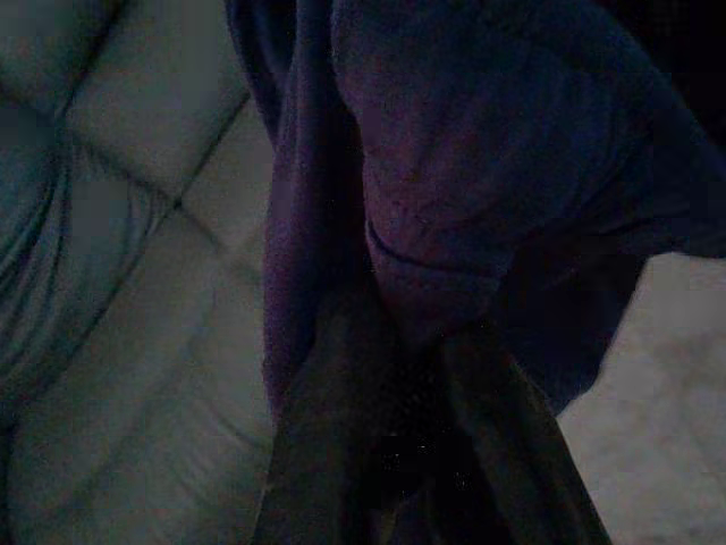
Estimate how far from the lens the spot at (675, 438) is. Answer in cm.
In camera coordinates, the spot at (675, 438) has a depth of 61.0 cm.
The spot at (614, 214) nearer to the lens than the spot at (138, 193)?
yes
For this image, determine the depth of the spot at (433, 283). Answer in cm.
Seen from the camera, the spot at (433, 283) lies at a depth of 6.4 cm.
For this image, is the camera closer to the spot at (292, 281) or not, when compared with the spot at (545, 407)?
no
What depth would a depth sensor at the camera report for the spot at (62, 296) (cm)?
The camera is separated from the spot at (62, 296) by 73.7 cm.
